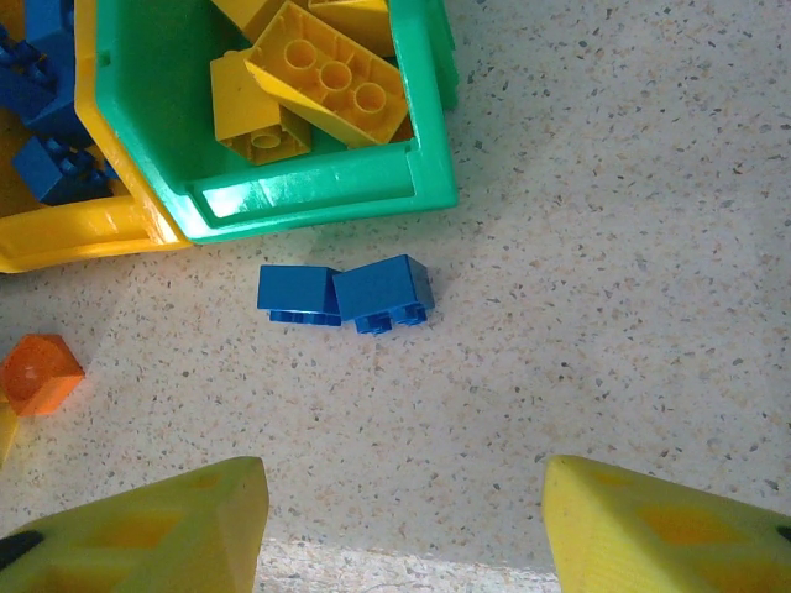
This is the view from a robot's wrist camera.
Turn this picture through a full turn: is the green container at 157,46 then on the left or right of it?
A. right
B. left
B
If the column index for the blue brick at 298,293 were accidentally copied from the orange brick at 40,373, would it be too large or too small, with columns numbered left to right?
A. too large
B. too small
B
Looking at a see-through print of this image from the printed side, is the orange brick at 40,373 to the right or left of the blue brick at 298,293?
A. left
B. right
A
